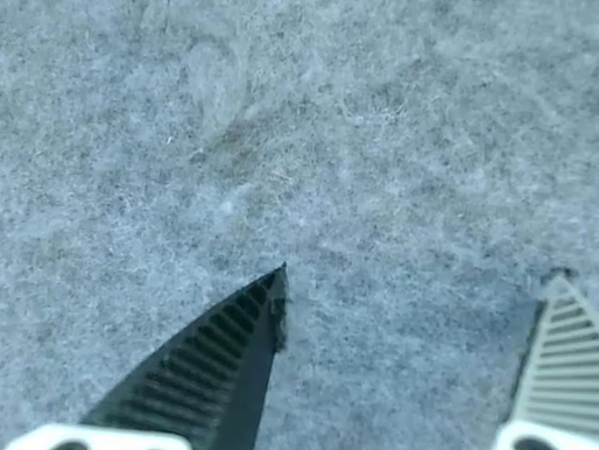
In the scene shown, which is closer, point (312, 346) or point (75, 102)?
point (312, 346)

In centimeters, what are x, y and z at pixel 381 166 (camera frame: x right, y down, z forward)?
(2.1, -1.5, 13.4)

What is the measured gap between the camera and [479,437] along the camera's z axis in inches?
4.93

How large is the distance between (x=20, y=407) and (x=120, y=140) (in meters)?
0.091

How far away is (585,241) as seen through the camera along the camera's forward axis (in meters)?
0.119

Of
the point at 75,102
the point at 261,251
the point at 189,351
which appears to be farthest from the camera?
the point at 75,102

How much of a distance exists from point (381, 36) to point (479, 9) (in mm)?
24

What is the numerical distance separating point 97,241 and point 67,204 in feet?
0.055

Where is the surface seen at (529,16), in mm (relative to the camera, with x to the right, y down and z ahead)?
(55, -49, 123)

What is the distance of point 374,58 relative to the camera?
0.444 ft

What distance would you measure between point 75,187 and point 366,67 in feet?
0.319

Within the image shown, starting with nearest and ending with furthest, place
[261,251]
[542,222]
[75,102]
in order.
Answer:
[542,222] < [261,251] < [75,102]

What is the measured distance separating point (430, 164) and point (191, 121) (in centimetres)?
6.9

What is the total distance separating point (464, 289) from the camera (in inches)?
4.99

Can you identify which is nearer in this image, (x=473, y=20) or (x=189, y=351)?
(x=189, y=351)

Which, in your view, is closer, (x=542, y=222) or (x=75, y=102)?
(x=542, y=222)

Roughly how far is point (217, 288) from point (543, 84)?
0.098m

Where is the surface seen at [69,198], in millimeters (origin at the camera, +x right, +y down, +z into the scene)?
(-72, -8, 166)

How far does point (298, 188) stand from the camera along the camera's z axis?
0.462ft

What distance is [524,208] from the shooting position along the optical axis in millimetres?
123

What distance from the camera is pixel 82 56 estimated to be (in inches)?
6.58

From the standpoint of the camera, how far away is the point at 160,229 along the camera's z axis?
0.154m

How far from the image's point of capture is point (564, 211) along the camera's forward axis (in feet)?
0.395
